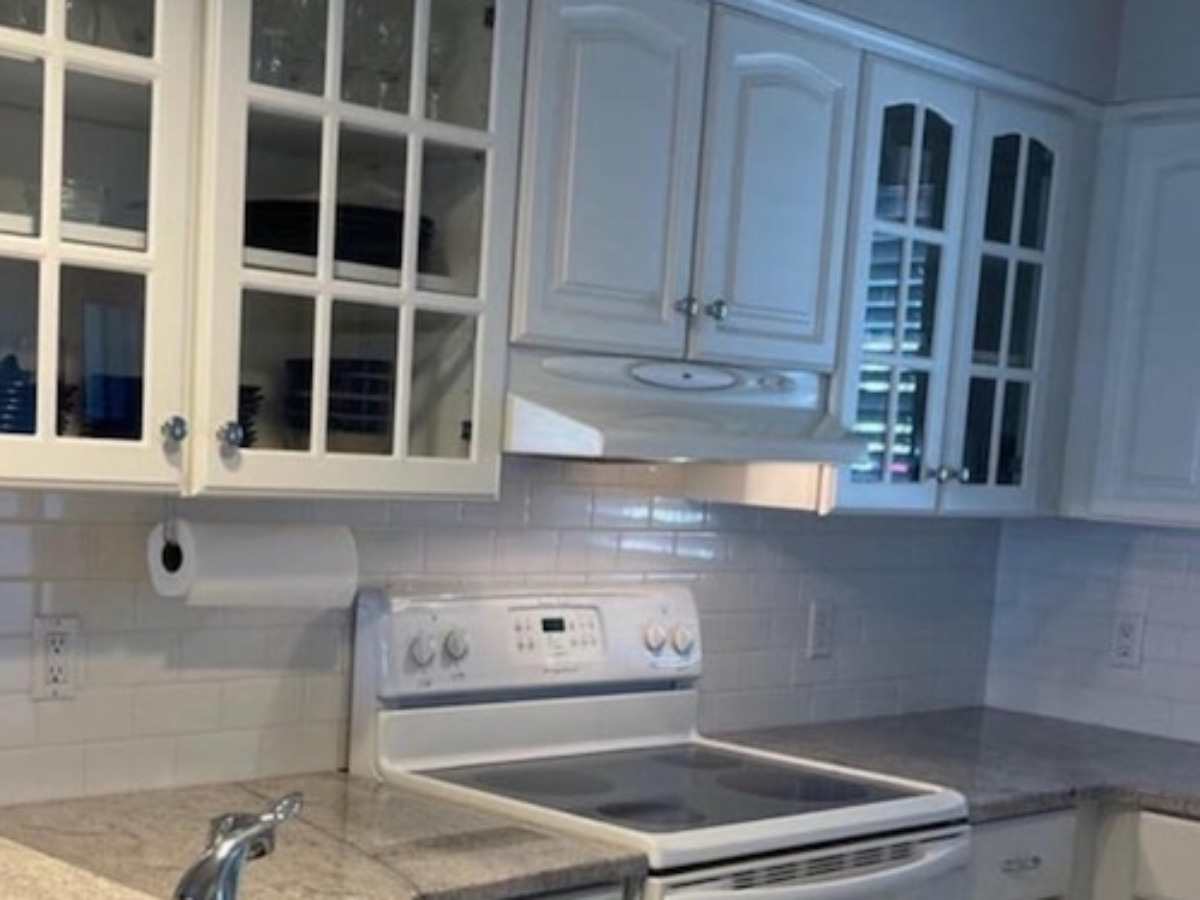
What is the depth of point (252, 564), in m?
2.389
